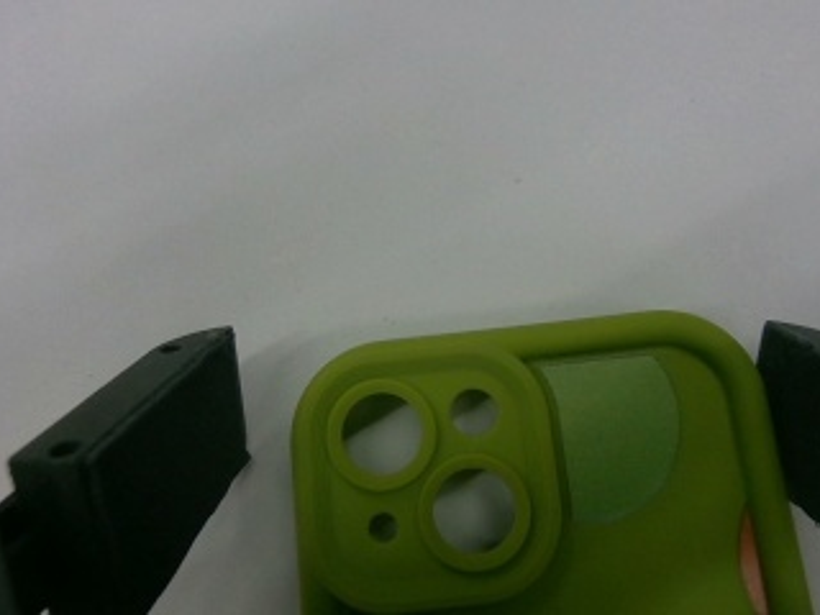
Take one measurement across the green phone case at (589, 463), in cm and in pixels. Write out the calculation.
Physical size ≈ 7.4 cm
Edges: (293, 463), (775, 463)
Size in pixels = 775 − 293 = 482 px
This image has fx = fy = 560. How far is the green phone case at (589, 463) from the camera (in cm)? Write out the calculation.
Depth = focal length × physical size ÷ size in pixels = 560 × 7.4 ÷ 482 = 8.6 cm
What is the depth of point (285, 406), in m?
0.101
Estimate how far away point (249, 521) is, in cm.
9.7
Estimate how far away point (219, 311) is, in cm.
10.5
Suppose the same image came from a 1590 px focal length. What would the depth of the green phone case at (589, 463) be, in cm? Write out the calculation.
Depth = focal length × physical size ÷ size in pixels = 1590 × 7.4 ÷ 482 = 24.4 cm
